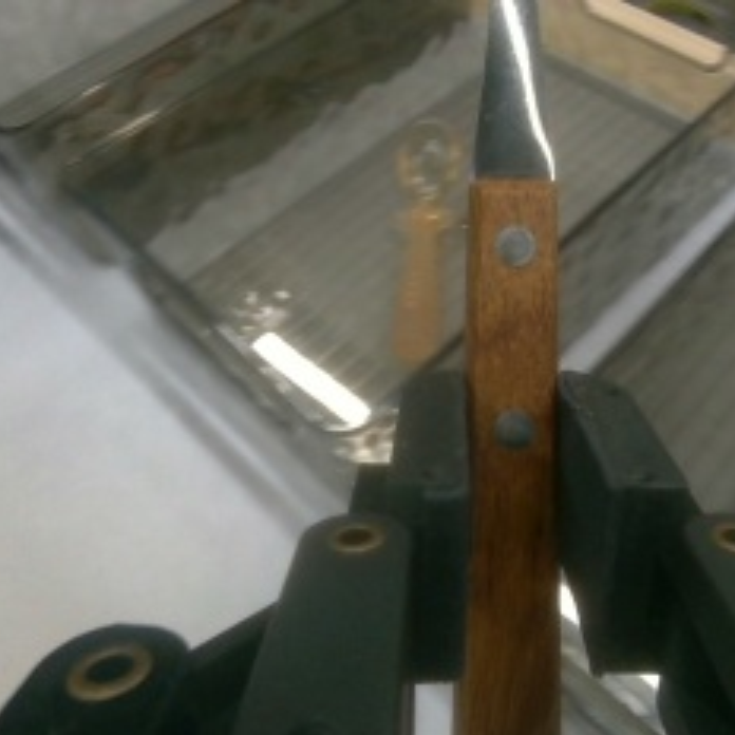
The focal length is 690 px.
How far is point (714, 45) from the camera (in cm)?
31.9
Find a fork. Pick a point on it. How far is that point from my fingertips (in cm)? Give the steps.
Where the fingertips would meet: pixel (503, 420), depth ≈ 11.2 cm
Fork: pixel (511, 318), depth ≈ 8.5 cm
Ahead = object depth - fingertip depth = 8.5 - 11.2 = -2.7 cm
Right of the fingertips ≈ -0.1 cm
Down from the fingertips ≈ -1.4 cm
Straight-line distance = √(ahead² + right² + down²) = √((-2.7)² + (-0.1)² + (-1.4)²) = 3.0 cm
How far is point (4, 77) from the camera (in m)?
0.37
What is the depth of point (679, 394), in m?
0.27
